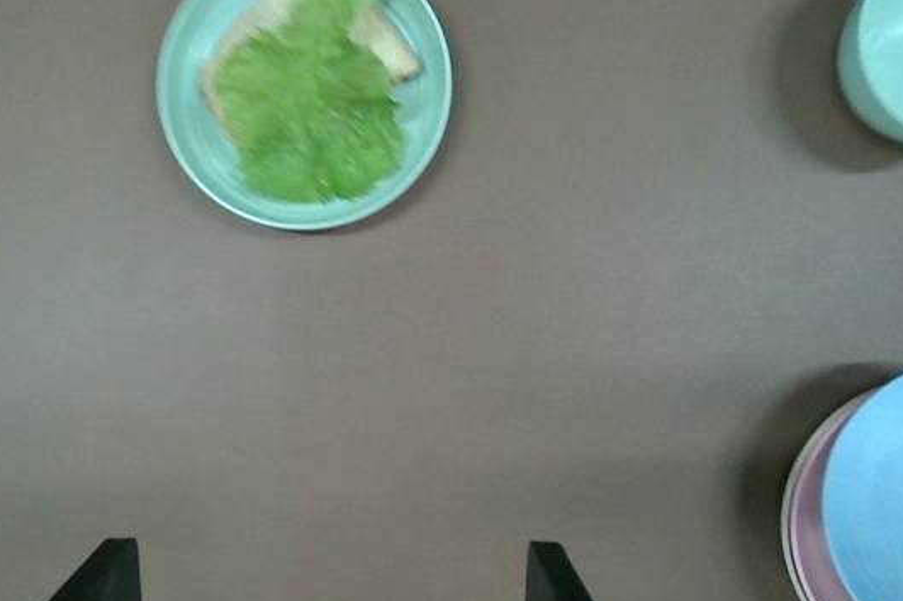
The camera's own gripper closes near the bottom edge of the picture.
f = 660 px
The distance from the fingertips to the blue plate at <878, 513> is 425 mm.
